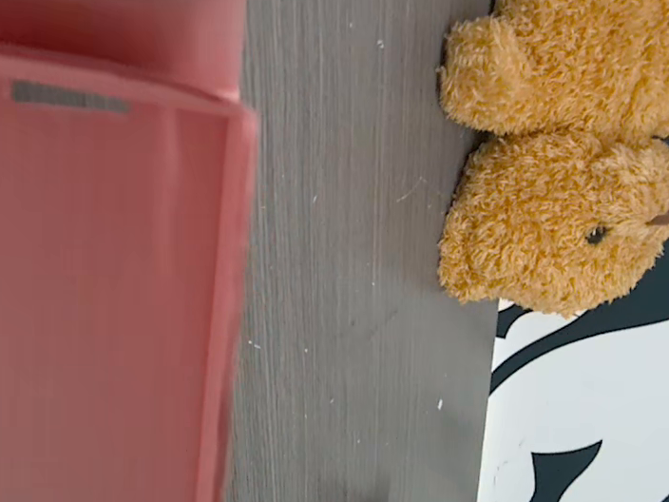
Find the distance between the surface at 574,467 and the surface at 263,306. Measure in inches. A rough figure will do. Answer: 18 inches
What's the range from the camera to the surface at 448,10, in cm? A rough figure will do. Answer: 36 centimetres
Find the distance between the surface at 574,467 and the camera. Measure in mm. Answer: 618 millimetres
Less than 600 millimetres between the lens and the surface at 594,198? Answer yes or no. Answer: yes
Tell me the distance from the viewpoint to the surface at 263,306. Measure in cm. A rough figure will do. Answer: 26 centimetres
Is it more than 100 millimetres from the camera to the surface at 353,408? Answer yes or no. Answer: yes
